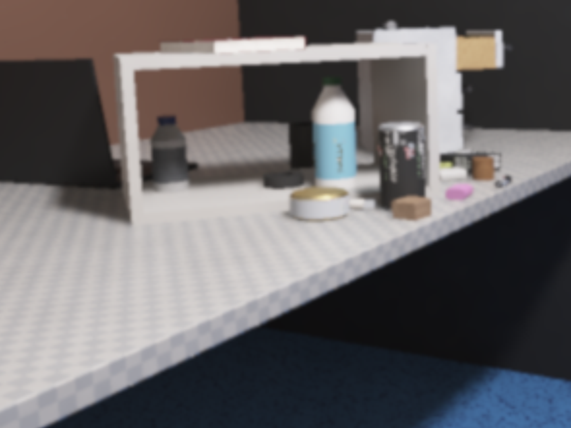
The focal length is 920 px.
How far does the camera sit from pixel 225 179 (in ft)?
5.128

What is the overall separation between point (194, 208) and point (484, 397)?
1.124m

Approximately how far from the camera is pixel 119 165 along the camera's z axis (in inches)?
71.60

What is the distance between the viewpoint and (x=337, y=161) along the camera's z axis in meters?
1.401

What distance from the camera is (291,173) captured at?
4.829 ft

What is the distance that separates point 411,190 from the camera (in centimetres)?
128.2

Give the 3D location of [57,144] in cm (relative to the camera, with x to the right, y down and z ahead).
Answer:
(-39.9, -12.5, 164.2)

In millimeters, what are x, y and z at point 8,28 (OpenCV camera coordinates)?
(-590, -401, 1995)

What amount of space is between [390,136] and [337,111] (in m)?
0.141

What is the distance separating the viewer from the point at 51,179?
1682 millimetres

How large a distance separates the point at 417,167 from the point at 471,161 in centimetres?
31.4

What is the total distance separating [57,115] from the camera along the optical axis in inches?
63.65

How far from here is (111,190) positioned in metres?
1.603

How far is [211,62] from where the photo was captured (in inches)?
50.63

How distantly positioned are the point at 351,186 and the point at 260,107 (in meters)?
1.243

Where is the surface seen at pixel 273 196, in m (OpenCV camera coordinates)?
(-0.016, -0.027, 1.378)
